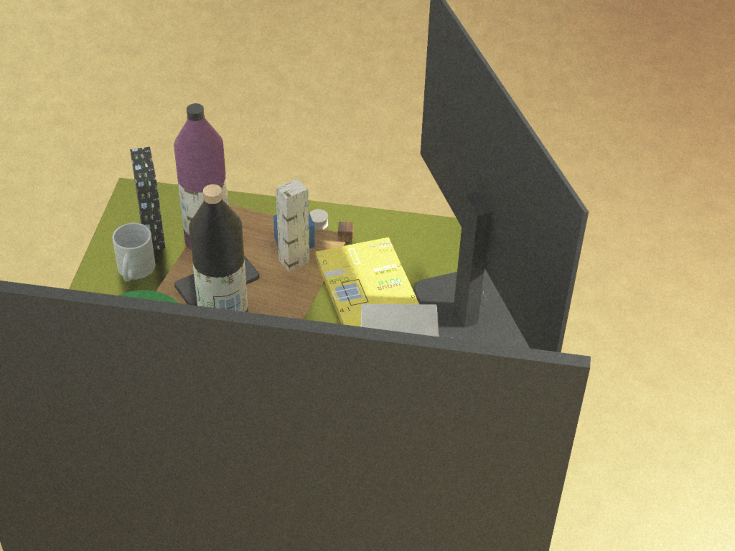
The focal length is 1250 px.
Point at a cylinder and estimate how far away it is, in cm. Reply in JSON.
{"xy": [319, 219], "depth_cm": 240.0}
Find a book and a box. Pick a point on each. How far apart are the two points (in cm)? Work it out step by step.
Book: at (364, 278), depth ≈ 229.4 cm
Box: at (293, 224), depth ≈ 225.0 cm
Difference in the image plane ≈ 16.0 cm
Depth difference = 229.4 - 225.0 = 4.4 cm
Total distance = √(difference in the image plane² + depth difference²) = √(16.0² + 4.4²) = 16.6 cm
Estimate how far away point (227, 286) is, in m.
2.114
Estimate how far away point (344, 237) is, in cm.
237.8
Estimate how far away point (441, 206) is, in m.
3.618
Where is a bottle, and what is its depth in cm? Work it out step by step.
Pixel: (197, 163)
Opposite edges: (177, 178), (225, 173)
Size in pixels = √((225 - 177)² + (178 - 173)²) = 48 px
Actual size ≈ 8.6 cm
Depth = focal length · actual size / size in pixels = 1250 · 8.6 / 48 = 224.0 cm
